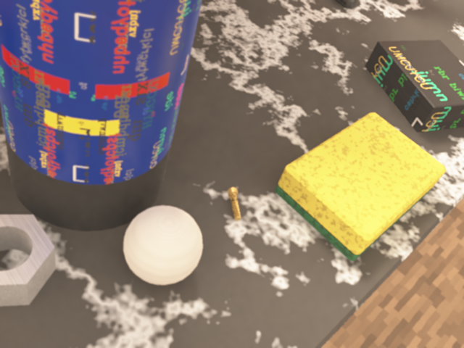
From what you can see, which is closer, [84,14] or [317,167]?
[84,14]

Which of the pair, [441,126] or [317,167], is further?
[441,126]

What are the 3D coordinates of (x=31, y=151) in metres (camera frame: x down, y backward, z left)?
(-0.011, -0.238, 0.094)

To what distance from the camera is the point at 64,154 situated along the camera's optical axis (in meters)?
0.232

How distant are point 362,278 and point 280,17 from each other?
27.6cm

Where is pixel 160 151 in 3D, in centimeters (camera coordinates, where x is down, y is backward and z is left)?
(-1.2, -26.1, 3.7)

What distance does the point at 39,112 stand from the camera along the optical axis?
0.217 metres

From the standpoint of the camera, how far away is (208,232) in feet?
0.970

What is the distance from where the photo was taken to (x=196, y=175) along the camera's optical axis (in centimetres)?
32.2

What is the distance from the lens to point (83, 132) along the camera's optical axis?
0.222 metres

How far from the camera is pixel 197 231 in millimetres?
254

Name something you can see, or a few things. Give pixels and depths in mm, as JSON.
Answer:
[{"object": "bolt", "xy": [234, 203], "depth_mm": 308}, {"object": "box", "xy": [421, 82], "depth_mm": 407}]

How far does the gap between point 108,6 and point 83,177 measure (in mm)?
94

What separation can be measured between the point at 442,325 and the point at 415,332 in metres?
0.079

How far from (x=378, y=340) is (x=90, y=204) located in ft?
3.161

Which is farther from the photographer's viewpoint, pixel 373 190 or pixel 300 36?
pixel 300 36

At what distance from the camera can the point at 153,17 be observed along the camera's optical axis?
0.620 ft

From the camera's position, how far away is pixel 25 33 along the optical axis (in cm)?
19.1
